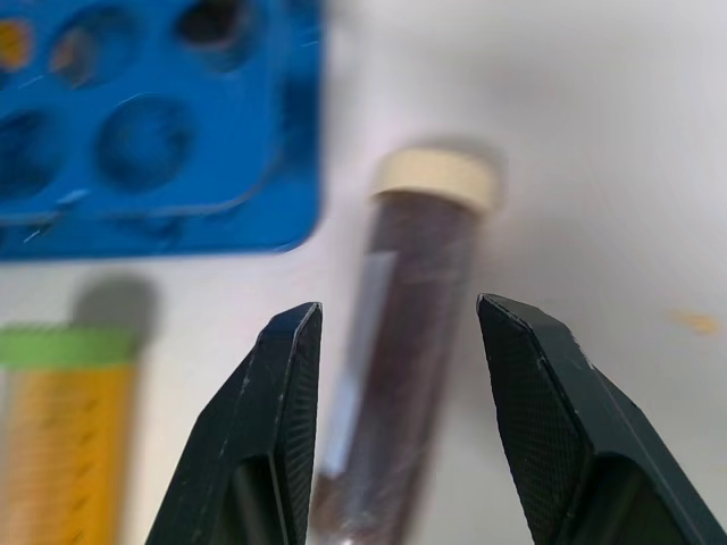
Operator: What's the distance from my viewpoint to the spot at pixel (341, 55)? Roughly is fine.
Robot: 16cm.
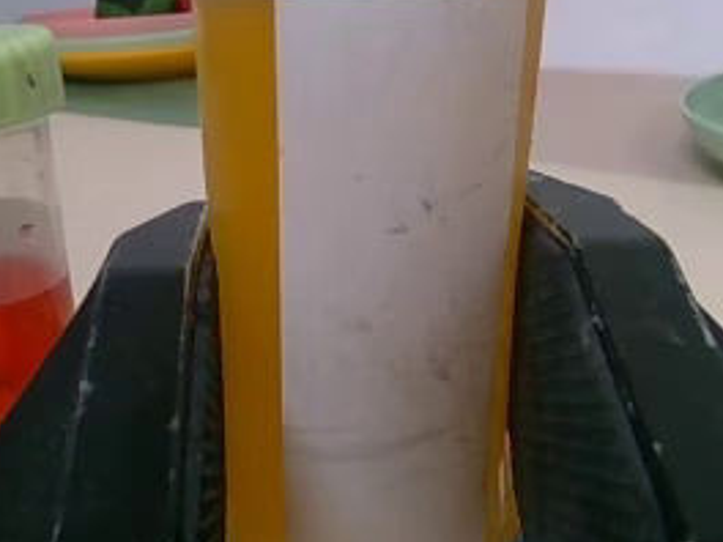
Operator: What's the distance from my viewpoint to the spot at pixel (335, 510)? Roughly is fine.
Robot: 9cm.
